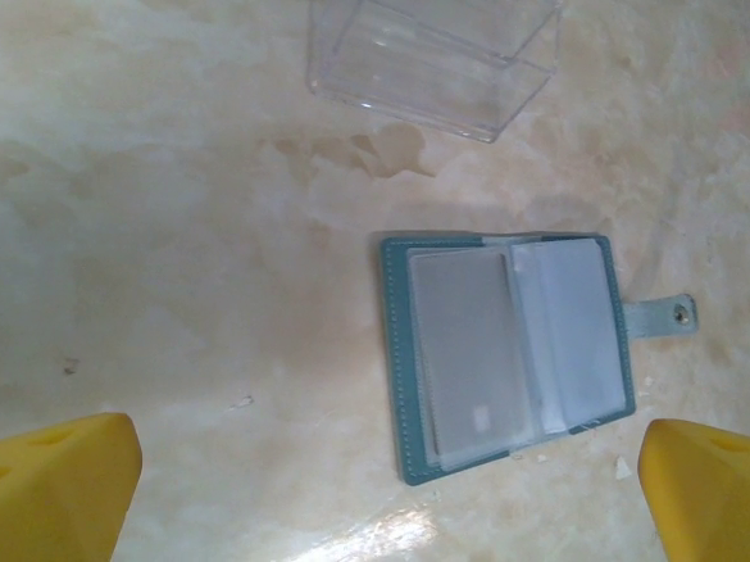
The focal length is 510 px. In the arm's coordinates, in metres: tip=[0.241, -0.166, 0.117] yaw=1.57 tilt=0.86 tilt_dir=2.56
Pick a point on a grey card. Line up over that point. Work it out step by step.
Grey card: pixel (463, 358)
Spot straight below the gripper: (232, 410)
Gap right in the picture: about 0.099 m
Gap up in the picture: about 0.021 m
Picture right, in the arm's axes = (cos(yaw), sin(yaw)) = (cos(1.57), sin(1.57)) = (0.001, 1.000)
Picture up, in the arm's axes = (-sin(yaw), cos(yaw)) = (-1.000, 0.001)
Move = gap right * picture right + gap up * picture up = 0.099 * (0.001, 1.000) + 0.021 * (-1.000, 0.001) = (-0.021, 0.099) m
Target = tip + move = (0.241, -0.166) + (-0.021, 0.099) = (0.220, -0.067) m
Length of the move = sqrt((-0.021)^2 + 0.099^2) = 0.101 m
Lined up before the move (within 0.02 m)? 0.101 >= 0.02, so no
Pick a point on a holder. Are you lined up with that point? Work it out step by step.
Holder: pixel (509, 358)
Spot straight below the gripper: (232, 410)
Gap right in the picture: about 0.126 m
Gap up in the picture: about 0.021 m
Picture right, in the arm's axes = (cos(yaw), sin(yaw)) = (cos(1.57), sin(1.57)) = (0.001, 1.000)
Picture up, in the arm's axes = (-sin(yaw), cos(yaw)) = (-1.000, 0.001)
Move = gap right * picture right + gap up * picture up = 0.126 * (0.001, 1.000) + 0.021 * (-1.000, 0.001) = (-0.021, 0.126) m
Target = tip + move = (0.241, -0.166) + (-0.021, 0.126) = (0.220, -0.040) m
Length of the move = sqrt((-0.021)^2 + 0.126^2) = 0.128 m
Lined up (within 0.02 m)? 0.128 >= 0.02, so no
